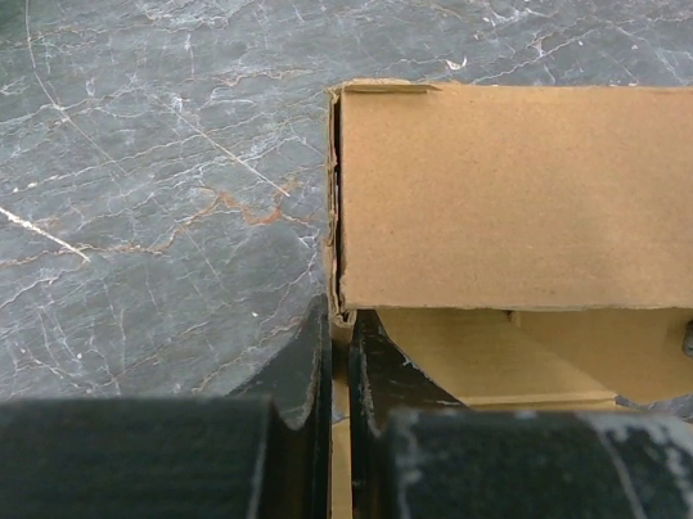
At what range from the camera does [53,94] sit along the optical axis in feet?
0.820

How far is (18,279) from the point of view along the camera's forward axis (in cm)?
20.9

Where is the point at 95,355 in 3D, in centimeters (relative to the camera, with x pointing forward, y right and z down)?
(19.6, -9.7, 3.7)

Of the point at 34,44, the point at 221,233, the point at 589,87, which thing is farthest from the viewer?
the point at 34,44

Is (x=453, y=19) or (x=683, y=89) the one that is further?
(x=453, y=19)

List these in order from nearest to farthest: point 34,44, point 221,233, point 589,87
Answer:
1. point 589,87
2. point 221,233
3. point 34,44

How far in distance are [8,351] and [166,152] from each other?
106 mm

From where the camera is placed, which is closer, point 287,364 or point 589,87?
point 287,364

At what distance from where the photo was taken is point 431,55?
0.267 meters

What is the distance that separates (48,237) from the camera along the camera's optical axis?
217mm

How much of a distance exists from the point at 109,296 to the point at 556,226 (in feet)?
0.574

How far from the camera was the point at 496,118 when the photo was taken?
0.117m

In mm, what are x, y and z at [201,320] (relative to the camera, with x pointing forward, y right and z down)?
(203, -58, 24)

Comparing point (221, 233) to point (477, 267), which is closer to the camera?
point (477, 267)

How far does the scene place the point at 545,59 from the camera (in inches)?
10.54

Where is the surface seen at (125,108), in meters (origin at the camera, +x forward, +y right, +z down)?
(0.247, -0.109, -0.075)

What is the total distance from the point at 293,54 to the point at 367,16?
5.0 cm

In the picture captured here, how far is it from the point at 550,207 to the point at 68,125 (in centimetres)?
23.0

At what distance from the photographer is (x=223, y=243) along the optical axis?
8.57 inches

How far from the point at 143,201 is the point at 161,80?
0.236ft

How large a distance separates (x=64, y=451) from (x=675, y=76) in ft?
1.060

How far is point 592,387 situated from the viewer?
0.617ft

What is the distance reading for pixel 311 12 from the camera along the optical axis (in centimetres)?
27.8
